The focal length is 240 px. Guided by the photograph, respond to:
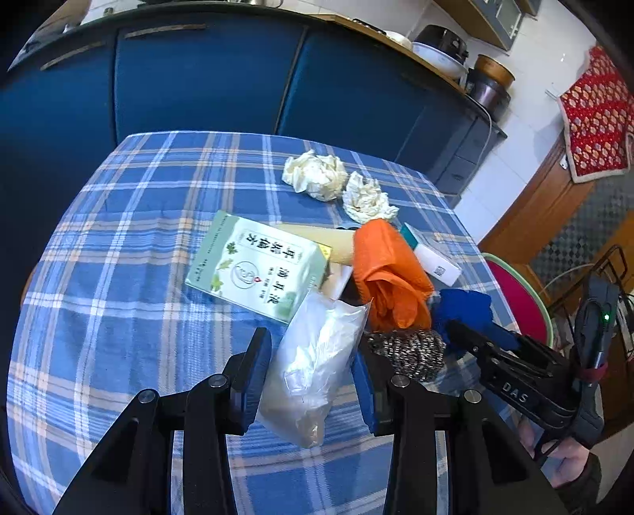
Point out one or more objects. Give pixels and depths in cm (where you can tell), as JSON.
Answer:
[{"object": "crumpled clear plastic bag", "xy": [317, 356]}, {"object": "checked tablecloth", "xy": [118, 277], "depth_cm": 15.1}]

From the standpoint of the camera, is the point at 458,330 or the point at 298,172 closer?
the point at 458,330

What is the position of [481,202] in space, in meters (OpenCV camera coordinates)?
(1.024, -0.412, 1.175)

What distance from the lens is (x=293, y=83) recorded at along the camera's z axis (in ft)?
1.41

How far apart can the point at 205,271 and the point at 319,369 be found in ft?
0.32

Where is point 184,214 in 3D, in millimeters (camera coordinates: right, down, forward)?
(-121, -54, 208)

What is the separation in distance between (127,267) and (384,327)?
0.21 m

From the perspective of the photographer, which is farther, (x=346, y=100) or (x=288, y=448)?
(x=346, y=100)

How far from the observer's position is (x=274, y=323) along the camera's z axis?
0.17m

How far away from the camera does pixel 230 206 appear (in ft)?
0.75

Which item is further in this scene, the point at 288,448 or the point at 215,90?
the point at 215,90

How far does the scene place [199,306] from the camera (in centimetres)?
16.1

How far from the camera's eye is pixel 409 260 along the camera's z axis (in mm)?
156

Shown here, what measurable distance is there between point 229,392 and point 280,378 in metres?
0.03

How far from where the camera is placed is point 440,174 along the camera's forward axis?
0.99 meters

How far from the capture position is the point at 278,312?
0.15 m

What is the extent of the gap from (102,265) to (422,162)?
3.460 ft

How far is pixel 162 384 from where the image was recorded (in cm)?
12.1
